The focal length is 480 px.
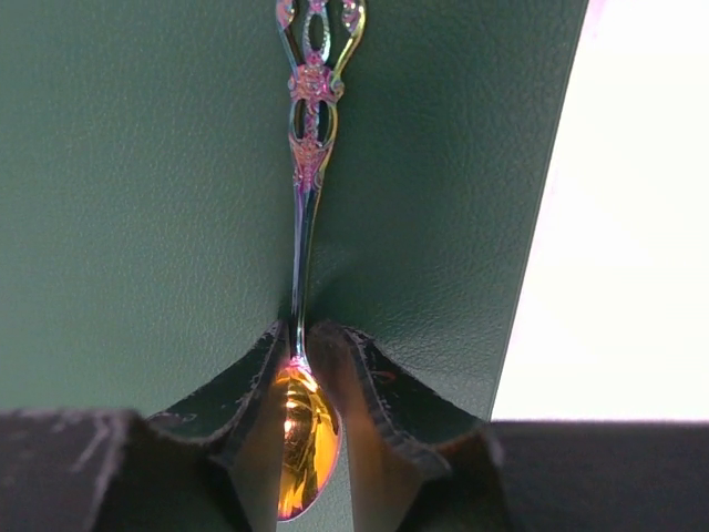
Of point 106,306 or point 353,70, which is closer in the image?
point 353,70

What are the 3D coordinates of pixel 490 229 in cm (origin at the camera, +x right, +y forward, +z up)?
(3.4, 12.4, 0.9)

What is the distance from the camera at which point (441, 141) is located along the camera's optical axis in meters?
0.117

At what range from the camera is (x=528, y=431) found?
3.4 centimetres

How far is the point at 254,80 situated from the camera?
0.116 m

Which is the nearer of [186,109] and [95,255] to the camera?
[186,109]

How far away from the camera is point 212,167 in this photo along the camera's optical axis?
12.9 centimetres

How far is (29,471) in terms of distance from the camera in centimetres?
2.9

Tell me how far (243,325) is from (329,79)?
3.17 inches

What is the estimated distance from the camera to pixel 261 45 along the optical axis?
0.112 meters

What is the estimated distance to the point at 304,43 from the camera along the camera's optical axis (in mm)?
111

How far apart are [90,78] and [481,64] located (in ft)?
0.327

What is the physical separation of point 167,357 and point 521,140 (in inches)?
5.24

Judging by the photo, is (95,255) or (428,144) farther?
(95,255)

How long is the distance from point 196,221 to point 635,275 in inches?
4.65

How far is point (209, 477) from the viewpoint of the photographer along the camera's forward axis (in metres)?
0.046

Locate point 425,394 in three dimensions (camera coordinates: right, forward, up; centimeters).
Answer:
(1.3, 8.9, -2.4)

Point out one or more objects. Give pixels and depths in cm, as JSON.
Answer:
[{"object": "ornate iridescent spoon", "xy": [306, 155], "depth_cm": 12.2}]
